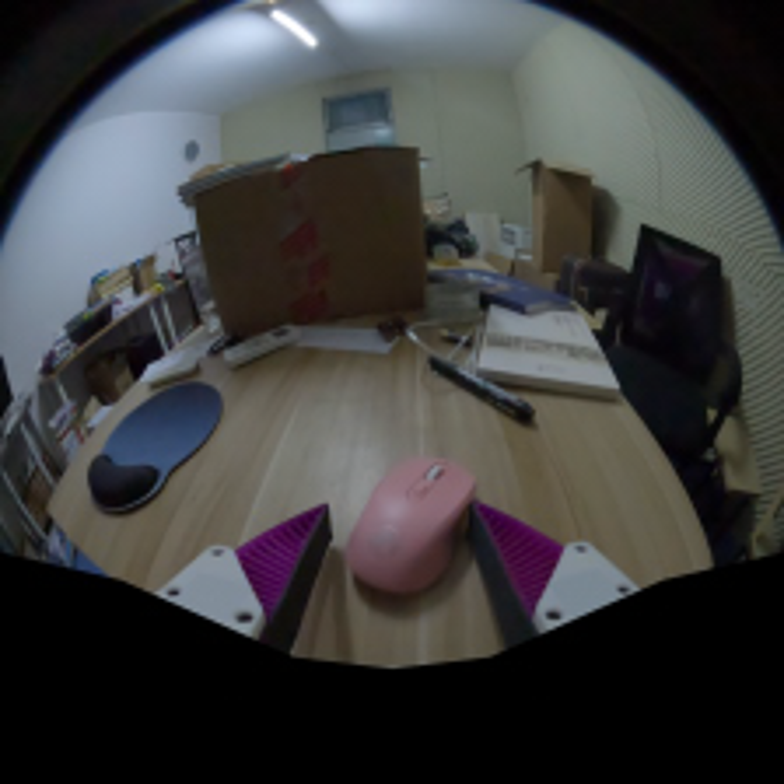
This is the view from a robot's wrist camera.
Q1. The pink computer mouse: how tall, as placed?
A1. 46 millimeters

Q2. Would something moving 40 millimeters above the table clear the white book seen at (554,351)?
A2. Yes

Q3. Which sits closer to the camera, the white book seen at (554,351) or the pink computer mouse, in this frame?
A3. The pink computer mouse

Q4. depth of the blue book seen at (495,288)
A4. 548 millimeters

